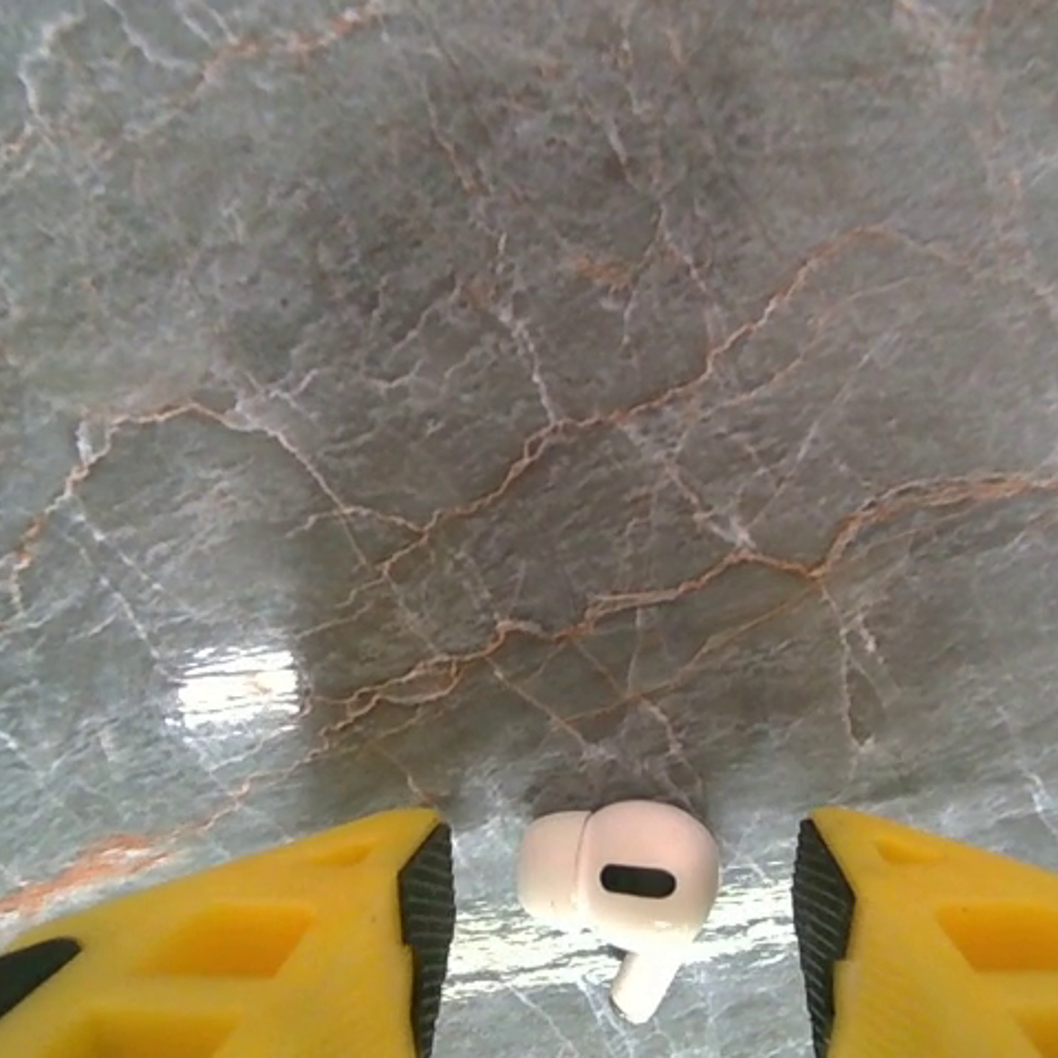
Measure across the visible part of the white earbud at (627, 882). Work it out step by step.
True span: about 2.0 cm
Endpoints: (563, 813), (688, 947)
Apparent span = sqrt((688 - 563)^2 + (947 - 813)^2) = 183 px
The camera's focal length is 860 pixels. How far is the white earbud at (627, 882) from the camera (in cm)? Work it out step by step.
Depth = focal length * true span / apparent span = 860 * 2.0 / 183 = 9.4 cm
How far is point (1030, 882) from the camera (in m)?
0.07
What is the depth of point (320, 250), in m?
0.08
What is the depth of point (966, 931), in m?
0.07
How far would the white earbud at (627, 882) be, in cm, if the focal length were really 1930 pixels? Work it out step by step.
Depth = focal length * true span / apparent span = 1930 * 2.0 / 183 = 21.1 cm
